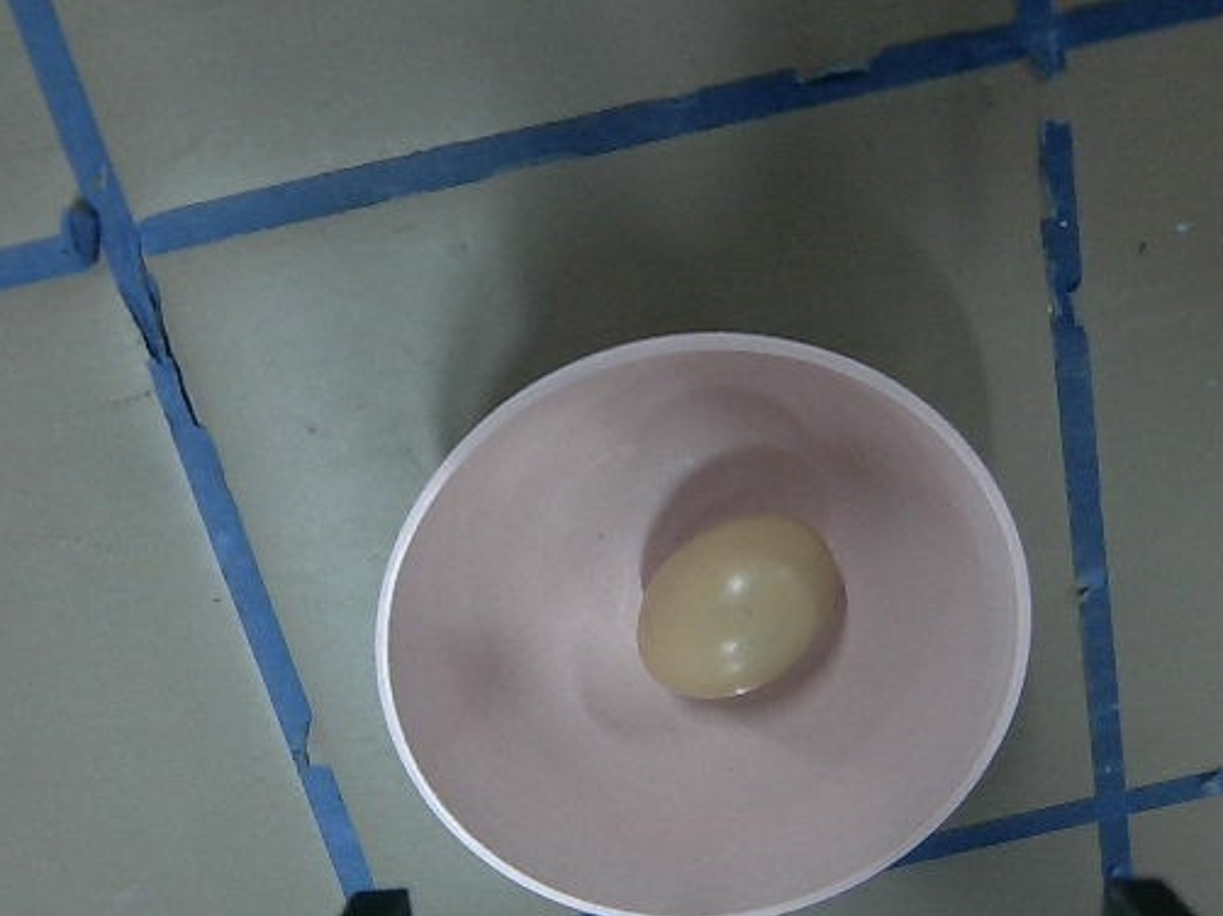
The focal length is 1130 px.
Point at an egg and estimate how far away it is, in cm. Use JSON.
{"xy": [744, 598], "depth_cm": 29.0}
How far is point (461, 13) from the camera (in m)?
0.274
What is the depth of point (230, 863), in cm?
35.0
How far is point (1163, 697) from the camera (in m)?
0.354
